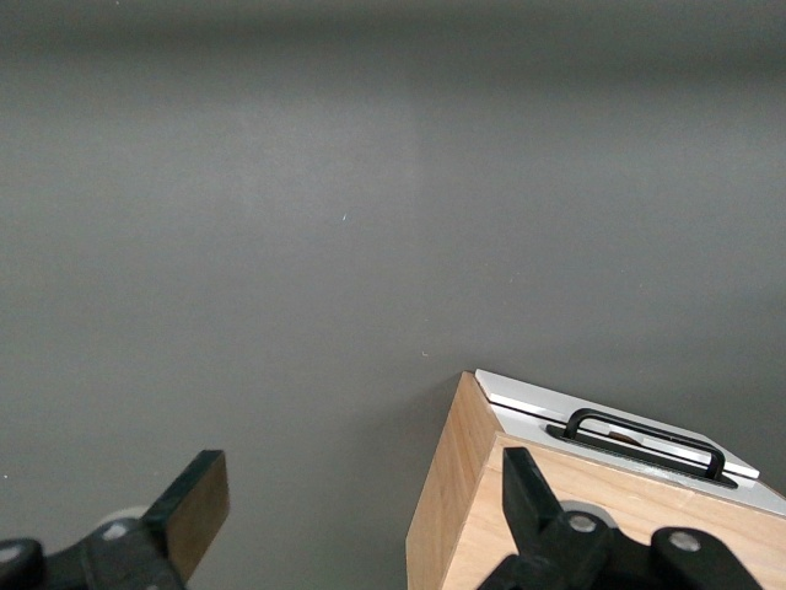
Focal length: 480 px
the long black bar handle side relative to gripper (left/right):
right
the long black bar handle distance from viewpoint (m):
0.476
